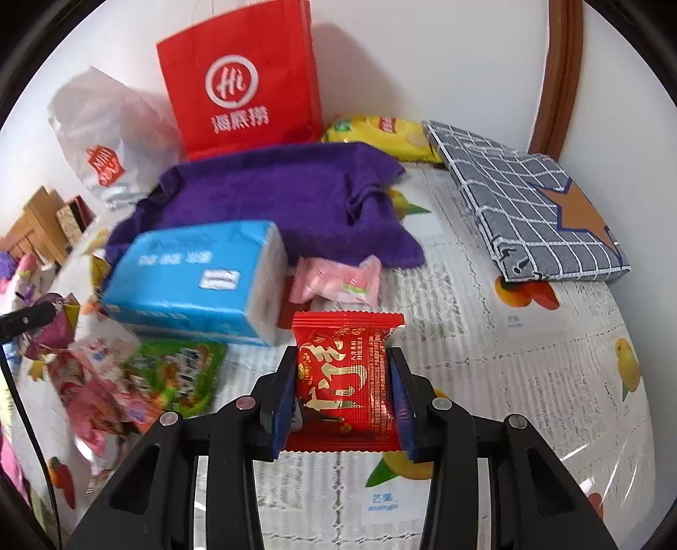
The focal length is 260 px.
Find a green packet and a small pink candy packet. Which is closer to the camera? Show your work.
Green packet: pixel (177, 372), depth ~ 14.1 cm
Small pink candy packet: pixel (338, 281), depth ~ 19.3 cm
Depths: 14.1 < 19.3
Closer: green packet
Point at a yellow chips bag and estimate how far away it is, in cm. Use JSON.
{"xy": [381, 131], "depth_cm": 35.4}
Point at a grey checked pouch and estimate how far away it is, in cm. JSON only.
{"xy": [528, 203], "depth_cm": 27.2}
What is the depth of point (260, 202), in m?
0.300
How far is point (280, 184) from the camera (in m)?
0.325
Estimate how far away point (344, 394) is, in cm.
9.5
